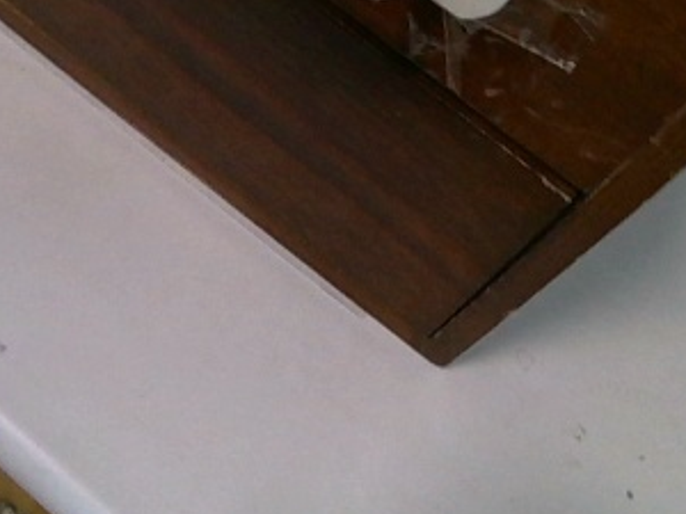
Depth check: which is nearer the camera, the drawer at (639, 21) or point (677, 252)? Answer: It looks like the drawer at (639, 21) is nearer.
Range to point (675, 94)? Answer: Approximately 23.5 cm.
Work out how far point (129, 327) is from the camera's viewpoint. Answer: The camera is 33.0 cm from point (129, 327).
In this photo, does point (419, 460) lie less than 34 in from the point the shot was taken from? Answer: Yep.
